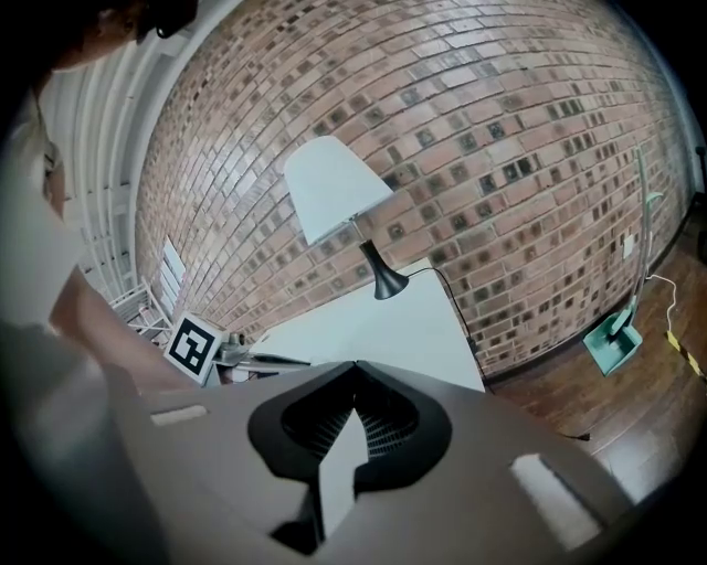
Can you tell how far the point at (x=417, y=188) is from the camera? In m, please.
approximately 0.395 m
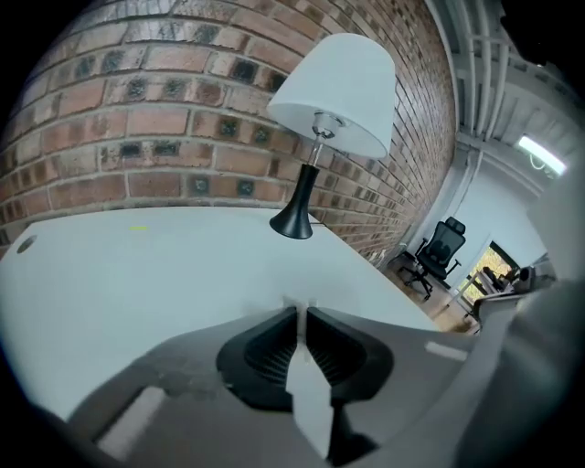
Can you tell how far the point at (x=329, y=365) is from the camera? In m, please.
approximately 0.071 m
